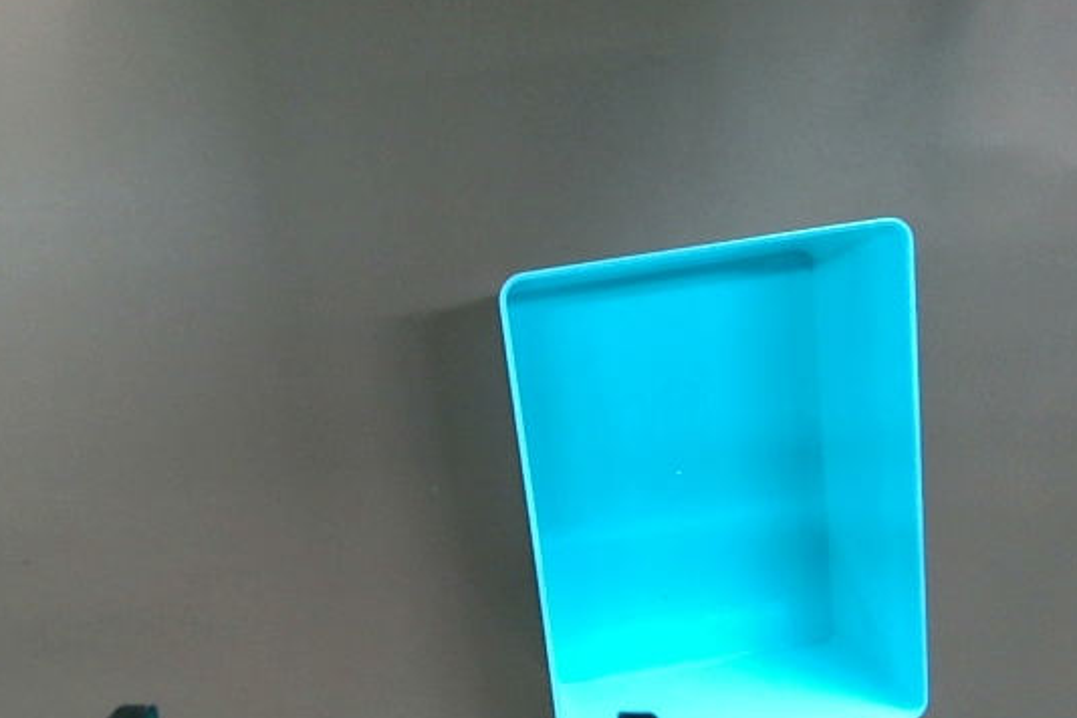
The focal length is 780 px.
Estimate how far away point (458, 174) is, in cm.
49.3
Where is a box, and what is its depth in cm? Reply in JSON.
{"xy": [716, 416], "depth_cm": 53.8}
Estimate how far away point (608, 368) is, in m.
0.525
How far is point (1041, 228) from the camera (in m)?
0.512
